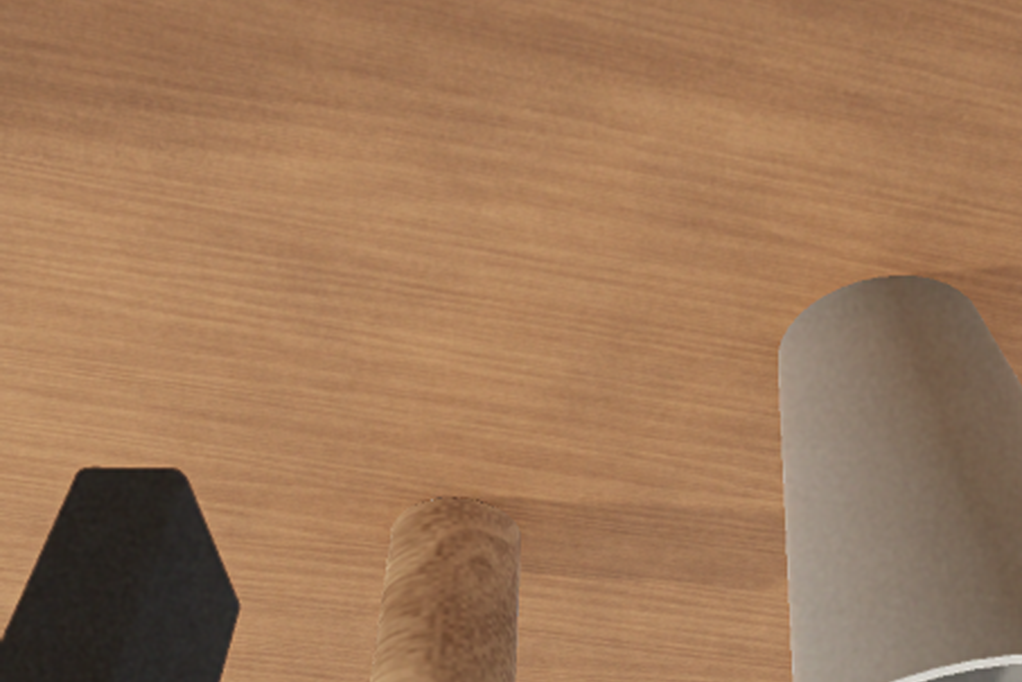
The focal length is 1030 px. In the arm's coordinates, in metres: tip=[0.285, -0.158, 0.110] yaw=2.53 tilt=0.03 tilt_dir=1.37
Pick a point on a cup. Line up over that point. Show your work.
Cup: at (937, 549)
Where the gripper would land: (628, 5)
Offset right in the picture ≈ 0.053 m
Offset up in the picture ≈ -0.062 m
Picture right, in the arm's axes = (cos(yaw), sin(yaw)) = (cos(2.53), sin(2.53)) = (-0.819, 0.574)
Picture up, in the arm's axes = (-sin(yaw), cos(yaw)) = (-0.574, -0.819)
Move = offset right * picture right + offset up * picture up = 0.053 * (-0.819, 0.574) + (-0.062) * (-0.574, -0.819) = (-0.008, 0.081) m
New position = tip + move = (0.285, -0.158) + (-0.008, 0.081) = (0.277, -0.077) m
Distance to move = sqrt((-0.008)^2 + 0.081^2) = 0.081 m
Already lined up (within 0.02 m)? 0.081 >= 0.02, so no
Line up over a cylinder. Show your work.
Cylinder: at (445, 642)
Where the gripper would land: (628, 5)
Offset right in the picture ≈ -0.045 m
Offset up in the picture ≈ -0.154 m
Picture right, in the arm's axes = (cos(yaw), sin(yaw)) = (cos(2.53), sin(2.53)) = (-0.819, 0.574)
Picture up, in the arm's axes = (-sin(yaw), cos(yaw)) = (-0.574, -0.819)
Move = offset right * picture right + offset up * picture up = -0.045 * (-0.819, 0.574) + (-0.154) * (-0.574, -0.819) = (0.125, 0.100) m
New position = tip + move = (0.285, -0.158) + (0.125, 0.100) = (0.410, -0.058) m
Distance to move = sqrt(0.125^2 + 0.100^2) = 0.160 m
Already lined up (within 0.02 m)? 0.160 >= 0.02, so no
